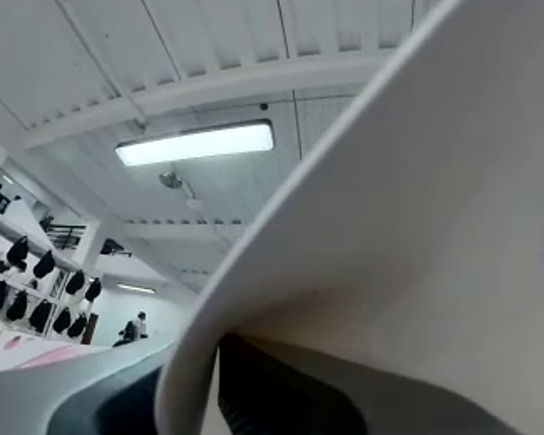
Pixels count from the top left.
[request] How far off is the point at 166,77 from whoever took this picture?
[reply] 1.455 meters.
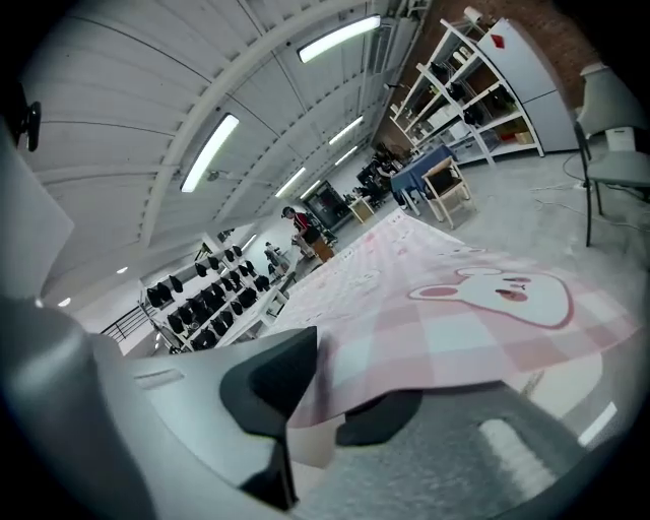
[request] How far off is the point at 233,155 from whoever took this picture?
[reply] 2.141 meters.
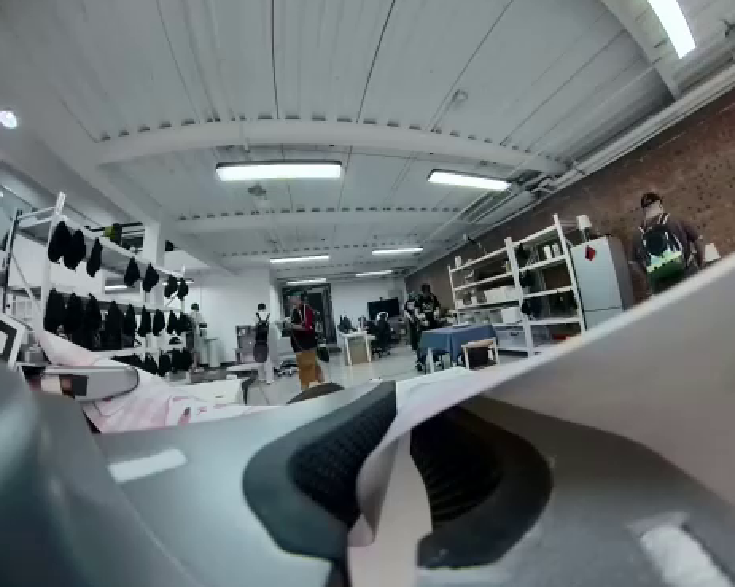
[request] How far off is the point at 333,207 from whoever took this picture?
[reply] 3.610 meters.
